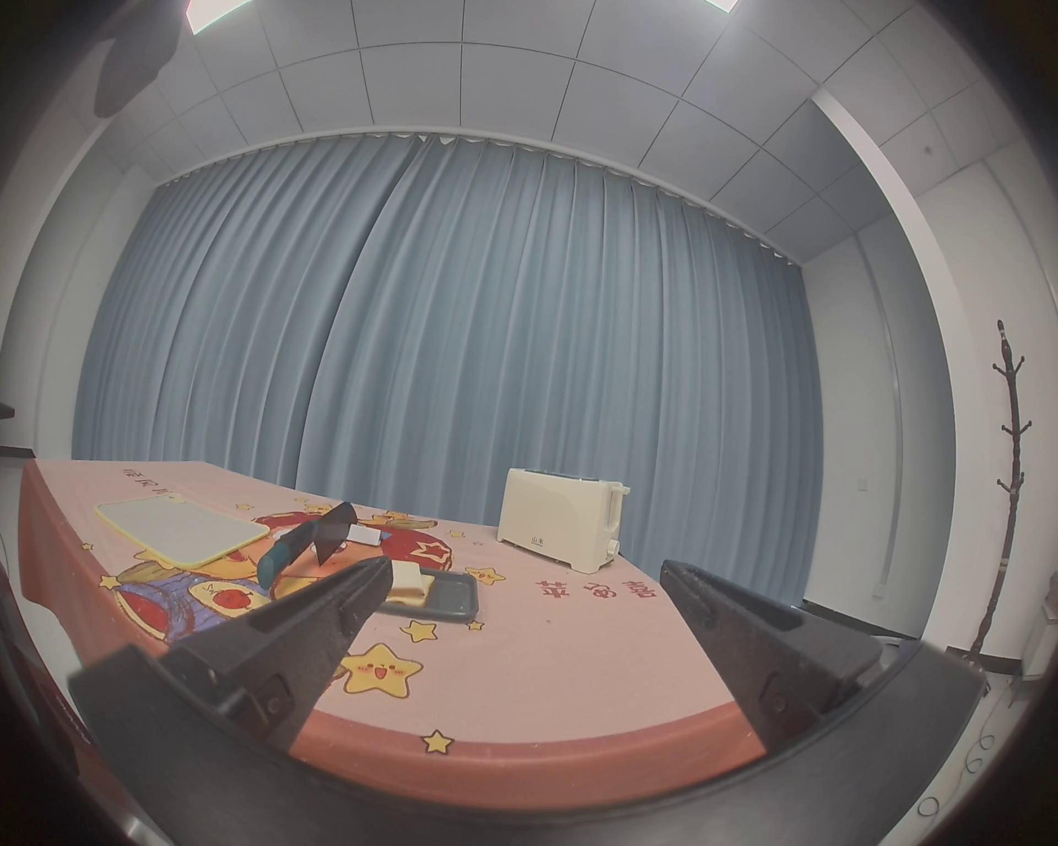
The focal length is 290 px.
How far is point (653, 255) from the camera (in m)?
1.376
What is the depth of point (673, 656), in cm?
22.7
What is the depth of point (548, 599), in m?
0.344
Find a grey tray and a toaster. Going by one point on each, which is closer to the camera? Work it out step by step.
Grey tray: at (453, 595), depth ≈ 31.0 cm
Toaster: at (563, 518), depth ≈ 48.8 cm
Compare the depths: 31.0 < 48.8
Answer: grey tray
